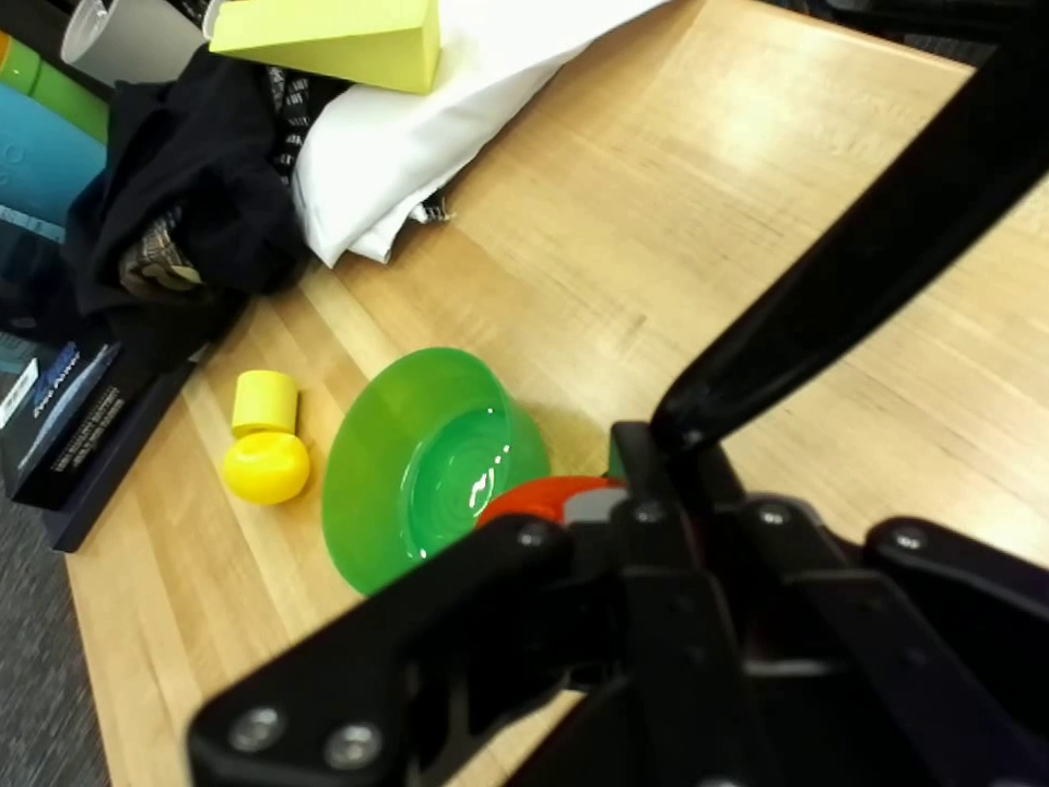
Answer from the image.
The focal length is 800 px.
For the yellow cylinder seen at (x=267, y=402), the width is 4 centimetres.
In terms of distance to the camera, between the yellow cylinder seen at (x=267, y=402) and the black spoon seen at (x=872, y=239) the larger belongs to the yellow cylinder.
